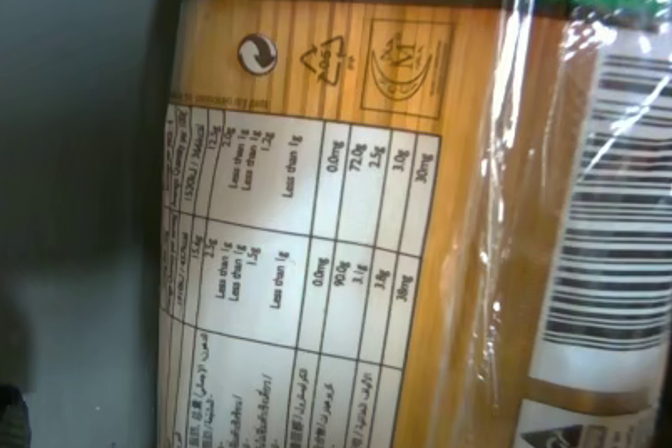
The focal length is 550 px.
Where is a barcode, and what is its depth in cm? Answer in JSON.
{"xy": [610, 301], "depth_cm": 6.6}
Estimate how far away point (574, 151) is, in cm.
6.3
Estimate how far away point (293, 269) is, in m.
0.076
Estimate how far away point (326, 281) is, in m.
0.075
